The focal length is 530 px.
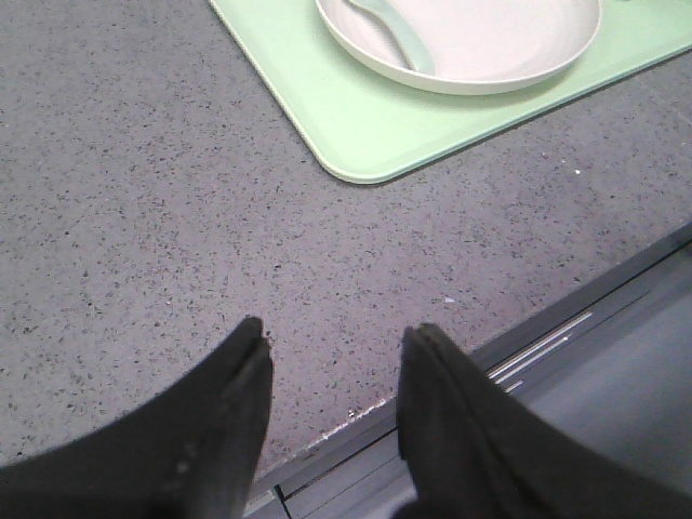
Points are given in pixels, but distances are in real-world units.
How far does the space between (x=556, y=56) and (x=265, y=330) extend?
0.302 m

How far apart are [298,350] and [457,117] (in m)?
0.203

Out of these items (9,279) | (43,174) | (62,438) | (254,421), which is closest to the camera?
(254,421)

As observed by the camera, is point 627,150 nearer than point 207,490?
No

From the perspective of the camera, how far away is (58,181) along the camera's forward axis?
340 mm

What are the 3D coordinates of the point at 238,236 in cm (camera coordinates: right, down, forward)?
(-6.6, 0.0, 32.3)

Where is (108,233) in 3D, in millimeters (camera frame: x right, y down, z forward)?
(-143, -2, 321)

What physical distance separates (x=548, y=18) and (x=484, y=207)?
0.206 metres

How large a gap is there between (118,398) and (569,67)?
0.381 metres

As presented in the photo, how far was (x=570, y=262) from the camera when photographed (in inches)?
12.63

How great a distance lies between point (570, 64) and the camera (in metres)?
0.379

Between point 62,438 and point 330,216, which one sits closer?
point 62,438

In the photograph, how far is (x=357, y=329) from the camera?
0.960 ft

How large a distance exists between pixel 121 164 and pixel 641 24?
42.4cm

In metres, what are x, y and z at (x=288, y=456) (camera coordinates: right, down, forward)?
(-0.028, 0.106, 0.255)

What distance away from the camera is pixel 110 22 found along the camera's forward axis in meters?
0.427

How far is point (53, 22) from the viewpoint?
0.425 metres

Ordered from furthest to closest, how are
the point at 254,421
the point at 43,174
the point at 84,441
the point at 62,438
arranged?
the point at 43,174, the point at 62,438, the point at 254,421, the point at 84,441

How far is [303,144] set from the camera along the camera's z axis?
1.193ft

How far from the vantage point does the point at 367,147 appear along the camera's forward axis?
1.185 ft

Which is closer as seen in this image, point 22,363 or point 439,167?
point 22,363

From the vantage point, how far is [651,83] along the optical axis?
408 mm

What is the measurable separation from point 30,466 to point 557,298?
0.954ft
